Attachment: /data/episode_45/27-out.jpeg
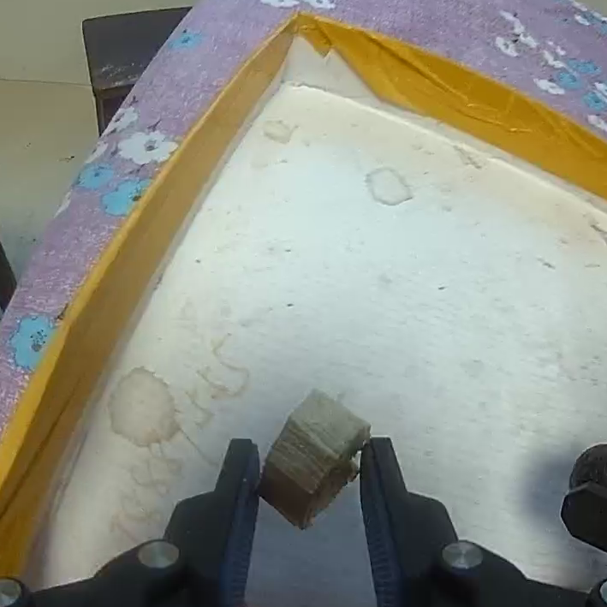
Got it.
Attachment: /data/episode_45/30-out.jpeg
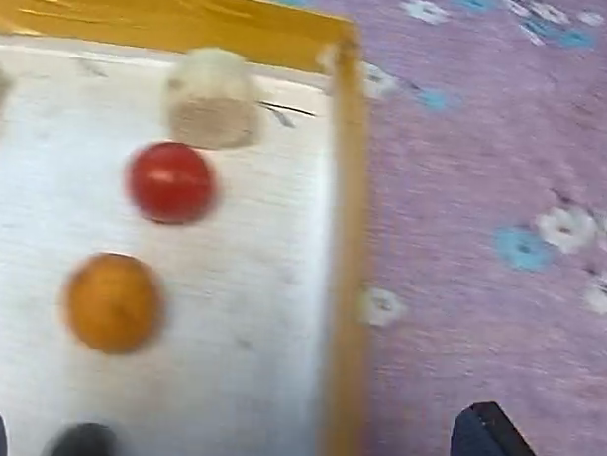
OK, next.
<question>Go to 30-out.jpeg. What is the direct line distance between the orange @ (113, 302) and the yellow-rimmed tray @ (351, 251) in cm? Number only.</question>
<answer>7.6</answer>
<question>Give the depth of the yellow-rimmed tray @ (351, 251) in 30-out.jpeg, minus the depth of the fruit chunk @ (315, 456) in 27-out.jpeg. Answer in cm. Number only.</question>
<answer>8.4</answer>
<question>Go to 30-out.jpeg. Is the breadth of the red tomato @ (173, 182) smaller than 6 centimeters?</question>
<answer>yes</answer>
